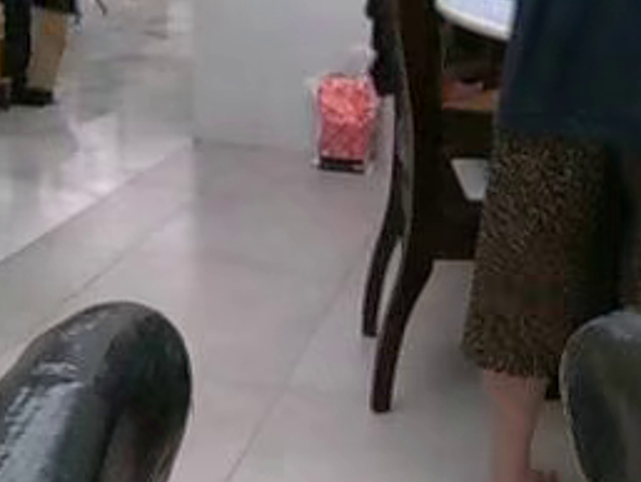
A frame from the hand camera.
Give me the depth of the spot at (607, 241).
125 cm
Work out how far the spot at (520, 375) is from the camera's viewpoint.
131 cm
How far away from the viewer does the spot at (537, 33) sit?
117 cm
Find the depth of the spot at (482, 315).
132 cm
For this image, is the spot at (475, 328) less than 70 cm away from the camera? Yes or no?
no
